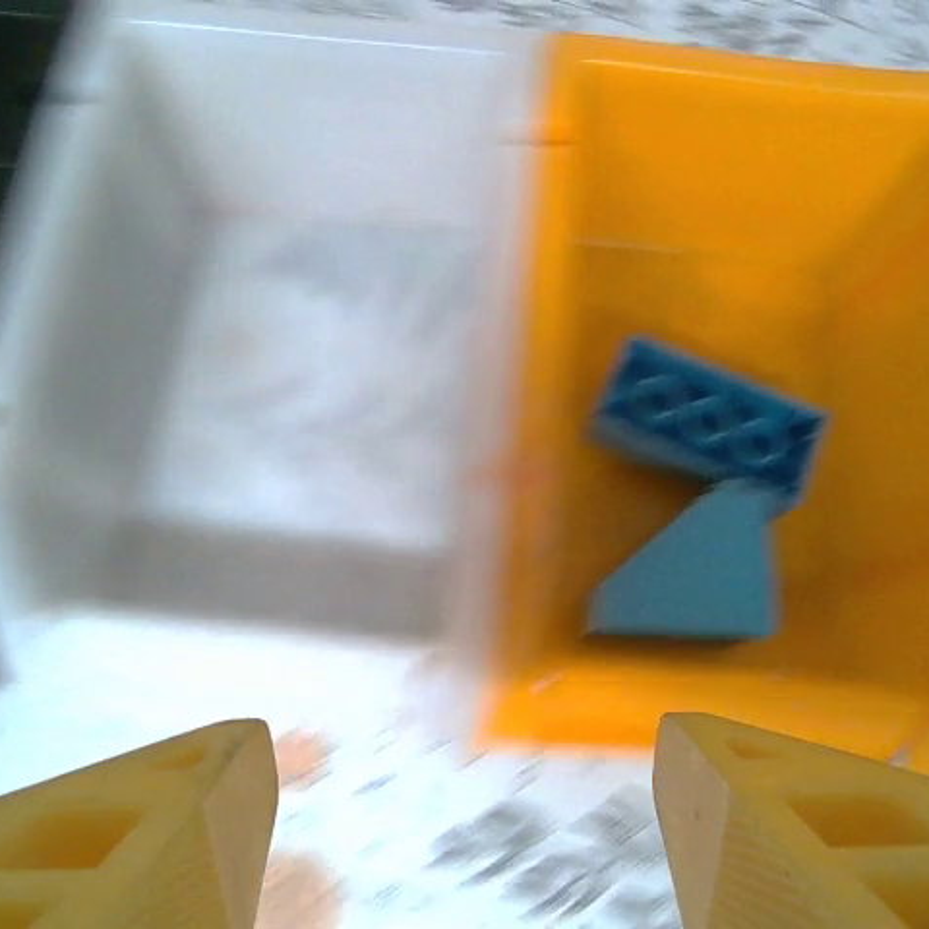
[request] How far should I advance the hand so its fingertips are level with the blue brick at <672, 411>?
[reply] 5.4 inches
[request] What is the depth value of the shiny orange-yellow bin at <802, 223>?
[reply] 9.6 inches
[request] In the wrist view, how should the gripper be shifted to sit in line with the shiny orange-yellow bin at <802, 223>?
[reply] 4.4 inches to the right, 1.6 inches up
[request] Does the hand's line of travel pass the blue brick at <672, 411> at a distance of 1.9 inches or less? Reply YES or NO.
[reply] NO
